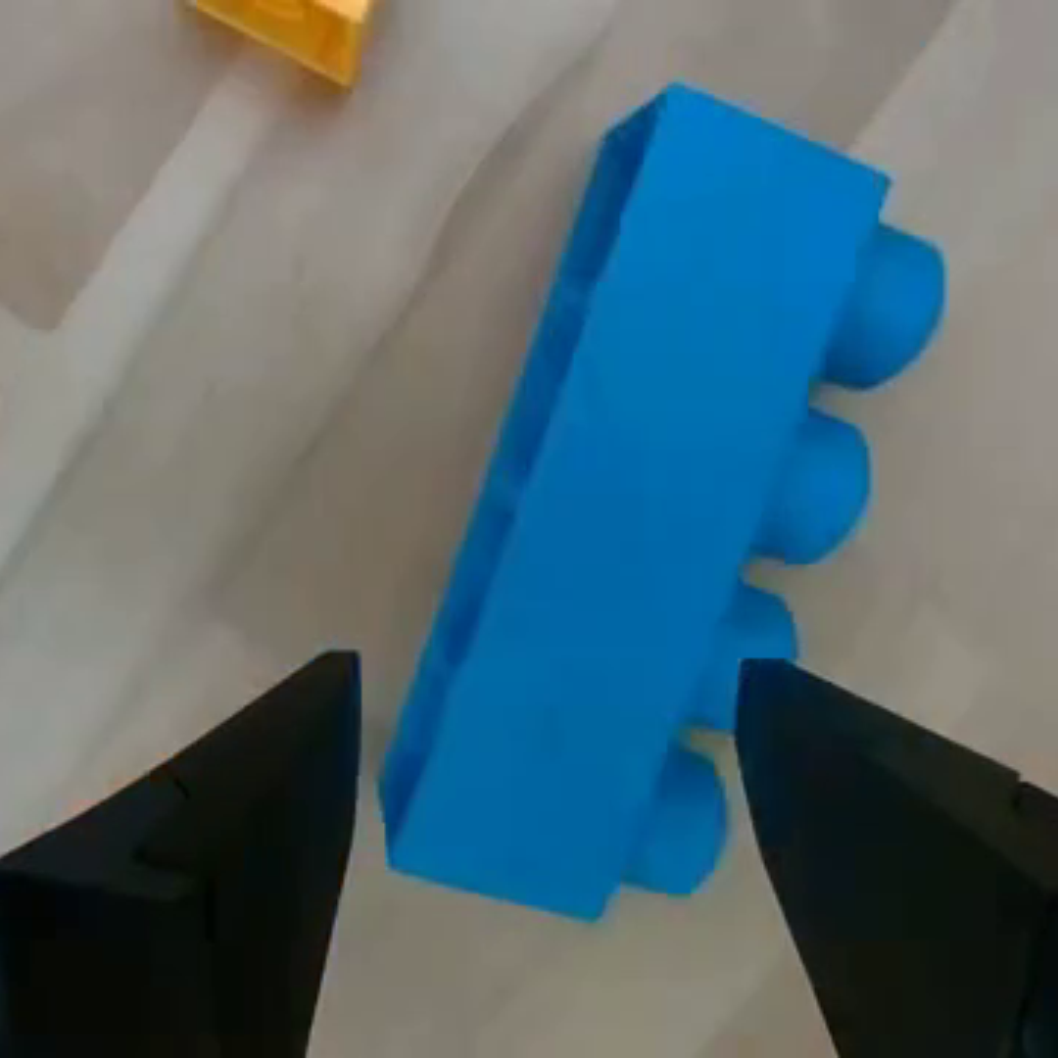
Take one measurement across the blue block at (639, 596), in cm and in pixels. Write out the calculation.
Physical span ≈ 12.8 cm
Opposite edges: (530, 903), (803, 139)
Span in pixels = √((803 - 530)² + (903 - 139)²) = 811 px
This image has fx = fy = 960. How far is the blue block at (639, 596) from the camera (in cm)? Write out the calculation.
Depth = focal length × physical span / span in pixels = 960 × 12.8 / 811 = 15.2 cm
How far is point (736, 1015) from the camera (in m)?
0.20
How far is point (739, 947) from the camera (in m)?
0.20
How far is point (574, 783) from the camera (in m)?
0.15
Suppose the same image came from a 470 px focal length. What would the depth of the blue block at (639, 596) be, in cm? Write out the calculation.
Depth = focal length × physical span / span in pixels = 470 × 12.8 / 811 = 7.4 cm
